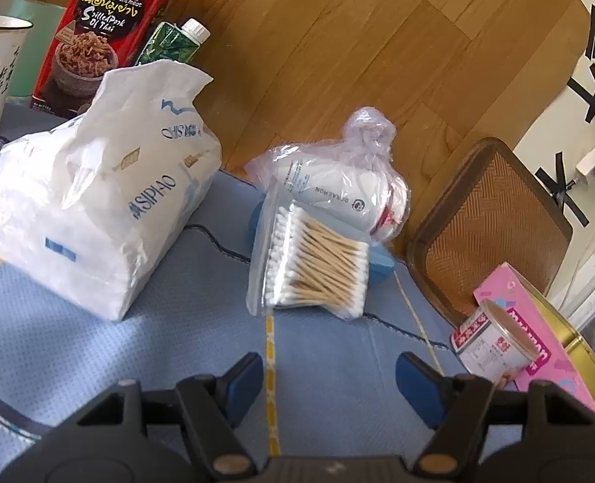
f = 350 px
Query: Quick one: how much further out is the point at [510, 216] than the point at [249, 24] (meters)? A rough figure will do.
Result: Approximately 0.13 m
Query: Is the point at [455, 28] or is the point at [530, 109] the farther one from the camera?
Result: The point at [530, 109]
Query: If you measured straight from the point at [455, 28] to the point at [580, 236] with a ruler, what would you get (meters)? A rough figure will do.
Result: Approximately 0.54 m
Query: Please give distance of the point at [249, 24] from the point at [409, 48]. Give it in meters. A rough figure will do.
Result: Approximately 0.20 m
